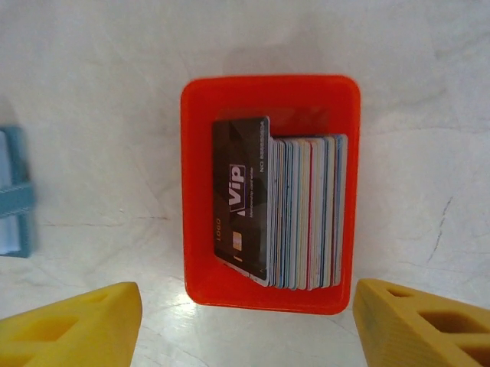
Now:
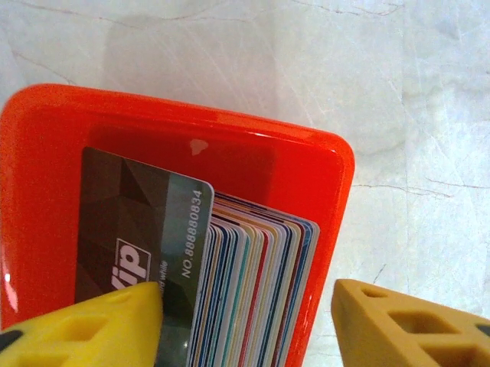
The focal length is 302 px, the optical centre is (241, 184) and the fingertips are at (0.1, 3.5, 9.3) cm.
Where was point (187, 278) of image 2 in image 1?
[262, 172]
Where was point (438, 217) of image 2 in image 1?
out of view
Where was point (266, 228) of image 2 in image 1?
[311, 140]
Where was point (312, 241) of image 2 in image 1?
[343, 145]
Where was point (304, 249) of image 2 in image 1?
[338, 151]
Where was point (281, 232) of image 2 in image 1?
[321, 141]
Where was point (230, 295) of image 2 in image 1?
[294, 182]
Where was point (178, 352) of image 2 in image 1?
[262, 220]
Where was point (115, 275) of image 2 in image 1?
[230, 187]
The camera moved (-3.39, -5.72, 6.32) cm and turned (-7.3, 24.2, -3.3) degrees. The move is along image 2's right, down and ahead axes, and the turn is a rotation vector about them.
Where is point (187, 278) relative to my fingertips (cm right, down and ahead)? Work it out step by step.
Same point in image 1: (262, 172)
Lens distortion: small
Corrected for the turn = (262, 172) rotated by (7.3, -24.2, 3.3) degrees = (131, 128)
Disparity in y = 128 - 278 = -150 px
Pixels from centre = 128 - 184 = -56 px
Depth = (focal length * move down - pixels from centre * move ahead) / disparity = (302 * (-5.72) - (-56) * 6.32) / (-150) = (-1727.44 - (-353.92)) / (-150) = -1373.52 / (-150) = 9.2 cm
Right of the camera = (x - centre x) * depth / focal length = (187 - 241) * 9.2 / 302 = -1.6 cm
Down from the camera = (y - centre y) * depth / focal length = (278 - 184) * 9.2 / 302 = 2.9 cm
Offset = (right, down, depth) - fingertips = (-1.6, 2.9, 9.2) - (0.1, 3.5, 9.3) = (-1.7, -0.6, -0.1) cm
Between the fingers? yes
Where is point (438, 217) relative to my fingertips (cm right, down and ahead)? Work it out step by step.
Same point in image 1: out of view, so can't triangulate
Estimated depth ≈ 16.3 cm
Right of the camera ≈ 10.8 cm
Down from the camera ≈ 1.8 cm
Offset = (right, down, depth) - fingertips = (10.8, 1.8, 16.3) - (0.1, 3.5, 9.3) = (10.7, -1.7, 7.0) cm
Between the fingers? no
